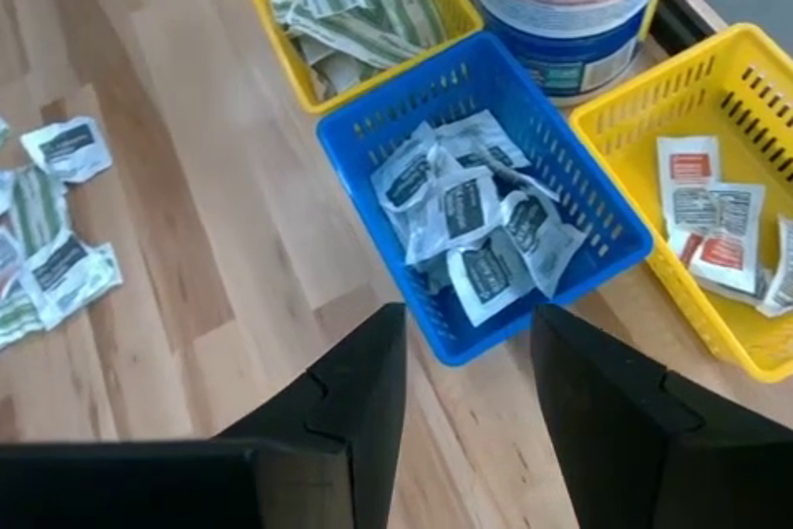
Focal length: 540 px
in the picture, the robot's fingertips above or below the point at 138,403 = Above.
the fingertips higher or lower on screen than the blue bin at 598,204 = Lower.
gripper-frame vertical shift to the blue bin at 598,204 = 2.7 centimetres down.
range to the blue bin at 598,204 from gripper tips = 18.0 centimetres.
